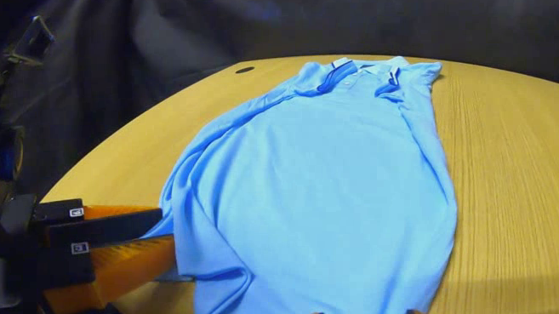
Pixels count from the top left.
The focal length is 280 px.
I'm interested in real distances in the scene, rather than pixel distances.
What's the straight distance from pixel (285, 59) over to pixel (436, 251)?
About 763 mm apart.
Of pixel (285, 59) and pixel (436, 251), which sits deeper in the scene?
pixel (285, 59)
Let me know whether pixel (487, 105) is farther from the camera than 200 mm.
yep
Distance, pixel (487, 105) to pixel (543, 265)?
My estimate is 304 mm.
